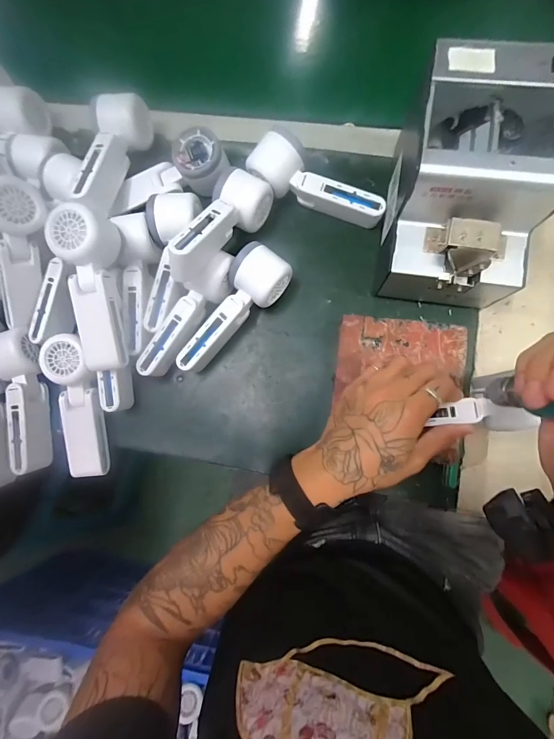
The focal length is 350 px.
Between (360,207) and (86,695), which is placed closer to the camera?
(86,695)

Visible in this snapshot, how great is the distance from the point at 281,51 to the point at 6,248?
516 mm

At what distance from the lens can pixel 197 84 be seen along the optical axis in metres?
0.537

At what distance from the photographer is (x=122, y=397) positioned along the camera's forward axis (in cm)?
40.0

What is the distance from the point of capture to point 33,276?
39.9cm

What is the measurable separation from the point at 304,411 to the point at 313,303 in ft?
0.429

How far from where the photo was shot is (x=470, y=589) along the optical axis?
19.68 inches

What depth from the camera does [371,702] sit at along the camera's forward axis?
257 millimetres

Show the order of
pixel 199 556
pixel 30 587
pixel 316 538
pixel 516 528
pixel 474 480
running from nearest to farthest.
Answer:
pixel 516 528 < pixel 199 556 < pixel 474 480 < pixel 316 538 < pixel 30 587

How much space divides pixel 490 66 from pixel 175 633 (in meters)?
0.545

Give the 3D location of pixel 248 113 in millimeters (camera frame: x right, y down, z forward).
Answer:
(-49, -437, 595)

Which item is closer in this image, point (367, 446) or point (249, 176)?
point (367, 446)

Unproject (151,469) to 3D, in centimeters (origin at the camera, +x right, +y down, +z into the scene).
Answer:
(-34.7, 27.7, 96.0)

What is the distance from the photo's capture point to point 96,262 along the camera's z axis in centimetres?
35.9

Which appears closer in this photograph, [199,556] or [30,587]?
[199,556]

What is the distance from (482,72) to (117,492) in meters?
1.010

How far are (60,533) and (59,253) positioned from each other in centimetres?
70.2

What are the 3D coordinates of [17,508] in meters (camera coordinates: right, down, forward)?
(-0.508, 0.273, 0.681)

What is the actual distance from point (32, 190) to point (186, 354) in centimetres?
24.0

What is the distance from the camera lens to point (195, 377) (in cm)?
42.8

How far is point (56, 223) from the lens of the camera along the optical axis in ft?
1.115

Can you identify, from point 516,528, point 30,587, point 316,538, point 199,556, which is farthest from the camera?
point 30,587

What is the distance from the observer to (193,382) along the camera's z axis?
426 mm
